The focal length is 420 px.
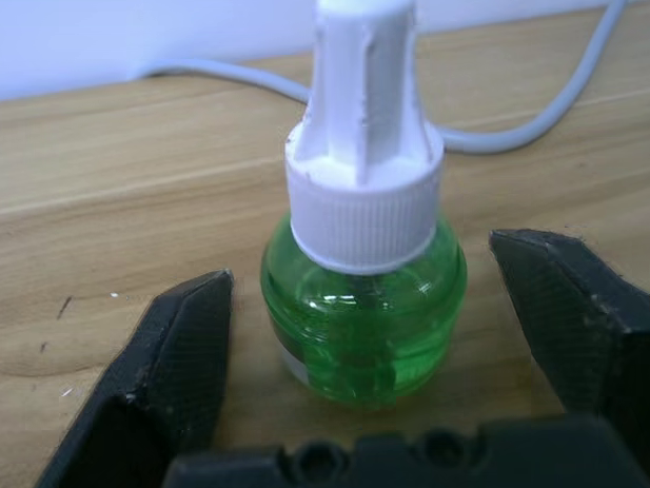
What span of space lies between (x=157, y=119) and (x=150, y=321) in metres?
0.139

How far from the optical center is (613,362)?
2.42 inches

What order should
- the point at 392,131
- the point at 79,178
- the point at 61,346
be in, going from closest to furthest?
1. the point at 392,131
2. the point at 61,346
3. the point at 79,178

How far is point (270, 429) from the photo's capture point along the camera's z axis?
0.093 m

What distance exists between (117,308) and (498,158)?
0.135 m

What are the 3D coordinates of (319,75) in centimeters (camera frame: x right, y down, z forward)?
(-0.1, -2.4, 6.0)

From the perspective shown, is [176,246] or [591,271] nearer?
[591,271]

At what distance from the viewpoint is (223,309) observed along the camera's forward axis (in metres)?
0.093

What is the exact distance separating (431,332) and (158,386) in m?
0.051

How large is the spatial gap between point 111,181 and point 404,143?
0.132 metres

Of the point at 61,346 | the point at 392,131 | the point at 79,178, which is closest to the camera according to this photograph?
the point at 392,131

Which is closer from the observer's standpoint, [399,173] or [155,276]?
[399,173]

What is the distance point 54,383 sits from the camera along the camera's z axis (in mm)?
102

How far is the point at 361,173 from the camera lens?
0.060m

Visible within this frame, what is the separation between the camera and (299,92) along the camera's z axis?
0.606 ft

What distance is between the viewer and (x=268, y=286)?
0.281 feet

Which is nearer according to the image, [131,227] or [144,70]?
[131,227]

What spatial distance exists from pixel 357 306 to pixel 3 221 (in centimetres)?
13.6

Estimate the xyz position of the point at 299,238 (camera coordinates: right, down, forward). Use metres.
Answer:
(-0.004, -0.001, 0.072)

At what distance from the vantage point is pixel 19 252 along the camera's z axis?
13.4cm

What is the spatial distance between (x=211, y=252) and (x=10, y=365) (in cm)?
5.9

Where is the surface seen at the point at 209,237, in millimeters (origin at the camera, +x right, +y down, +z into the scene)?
(-37, -2, 133)

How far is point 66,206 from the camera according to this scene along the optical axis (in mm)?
148
